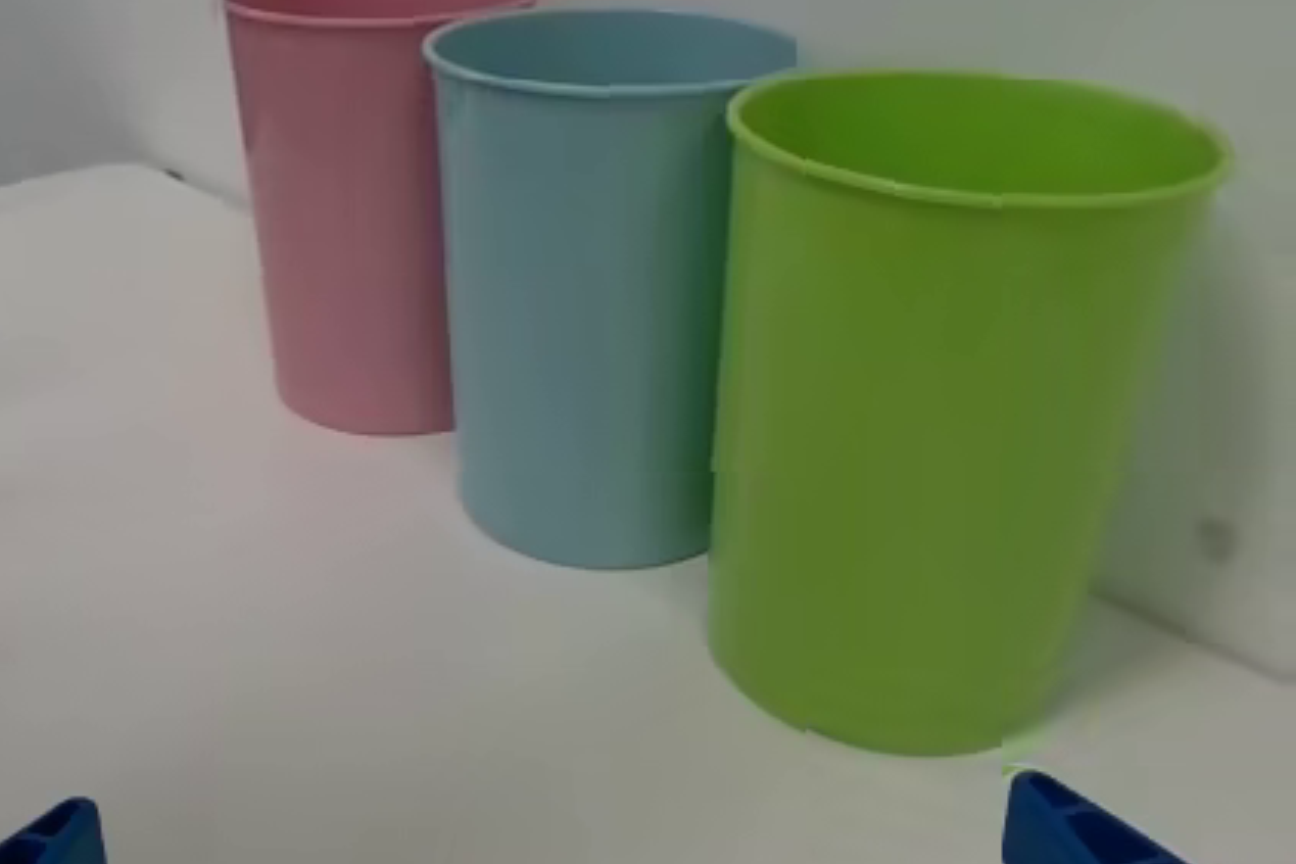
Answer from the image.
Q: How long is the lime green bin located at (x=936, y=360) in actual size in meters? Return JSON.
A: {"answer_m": 0.261}
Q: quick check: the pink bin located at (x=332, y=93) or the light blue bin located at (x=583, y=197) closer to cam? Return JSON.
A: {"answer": "light blue bin"}
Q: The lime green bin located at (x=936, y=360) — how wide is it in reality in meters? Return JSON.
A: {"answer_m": 0.140}
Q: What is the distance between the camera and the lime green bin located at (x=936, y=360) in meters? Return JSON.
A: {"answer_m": 0.376}
